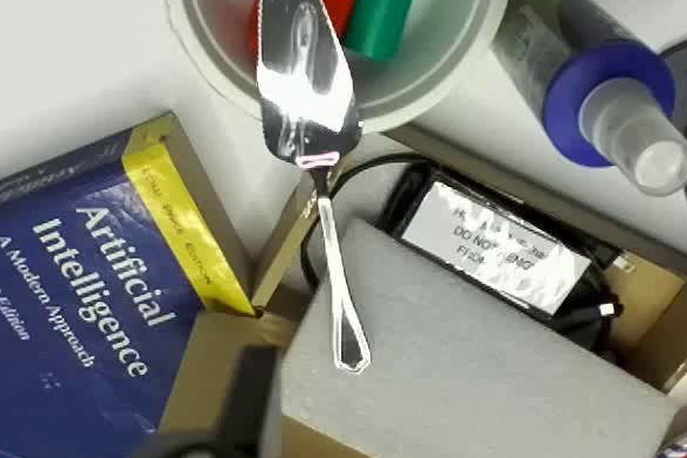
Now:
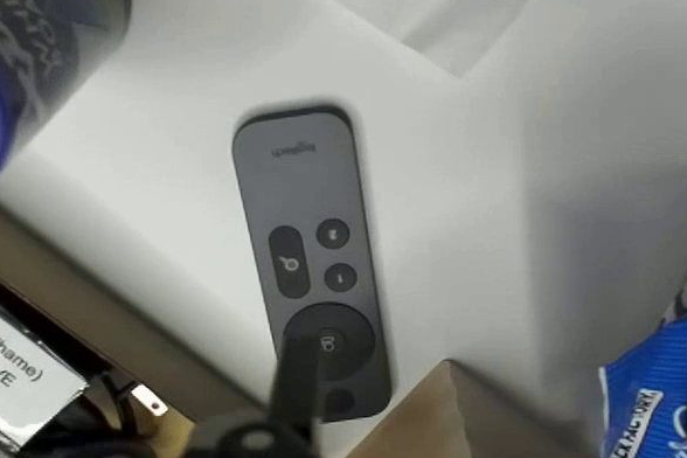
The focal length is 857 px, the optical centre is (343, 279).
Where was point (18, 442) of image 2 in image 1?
[550, 312]
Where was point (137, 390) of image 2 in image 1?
[617, 259]
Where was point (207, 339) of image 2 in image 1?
[639, 216]
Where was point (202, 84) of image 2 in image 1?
hidden
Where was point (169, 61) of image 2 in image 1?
hidden
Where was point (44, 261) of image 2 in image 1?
[536, 190]
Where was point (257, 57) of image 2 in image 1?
[663, 11]
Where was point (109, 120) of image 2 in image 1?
hidden
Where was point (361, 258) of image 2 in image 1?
out of view
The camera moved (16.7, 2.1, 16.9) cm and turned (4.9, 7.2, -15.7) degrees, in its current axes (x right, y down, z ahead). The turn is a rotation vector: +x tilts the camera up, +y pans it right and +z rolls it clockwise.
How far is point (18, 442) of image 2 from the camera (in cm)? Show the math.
Same point in image 1: (550, 312)
Lens distortion: small
Without the rotation = (550, 312) rotated by (-4.9, -7.2, 15.7) degrees = (415, 423)
Disparity in x = 415 − 18 = 397 px
Pixels from centre = 415 − 343 = 72 px
Depth = (focal length × move right − pixels from centre × move ahead) / disparity = (857 × 16.7 − 72 × 16.9) / 397 = (14311.9 − 1216.8) / 397 = 13095.1 / 397 = 33.0 cm
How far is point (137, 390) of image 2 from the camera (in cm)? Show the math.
Same point in image 1: (617, 259)
Lens distortion: small
Without the rotation = (617, 259) rotated by (-4.9, -7.2, 15.7) degrees = (490, 390)
Disparity in x = 490 − 137 = 353 px
Pixels from centre = 490 − 343 = 147 px
Depth = (focal length × move right − pixels from centre × move ahead) / disparity = (857 × 16.7 − 147 × 16.9) / 353 = (14311.9 − 2484.3) / 353 = 11827.6 / 353 = 33.5 cm
